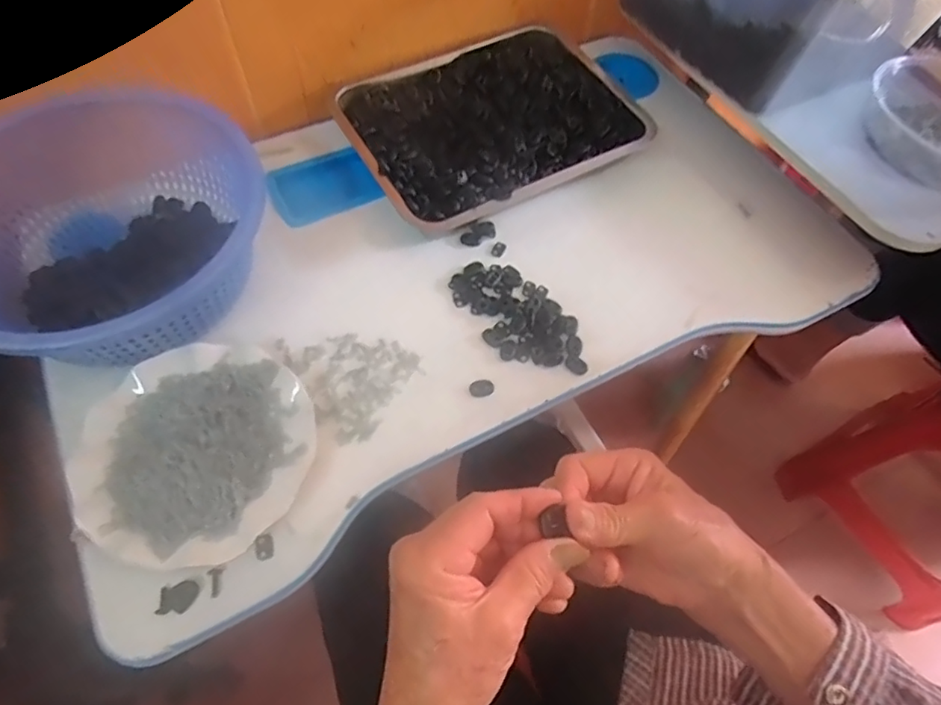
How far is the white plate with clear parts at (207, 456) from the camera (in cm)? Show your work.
Edge pixels: (68, 461), (313, 461)
Physical span ≈ 19.9 cm
Span in pixels = 313 − 68 = 245 px
Focal length ≈ 570 px
Depth = focal length × physical span ÷ span in pixels = 570 × 19.9 ÷ 245 = 46.3 cm
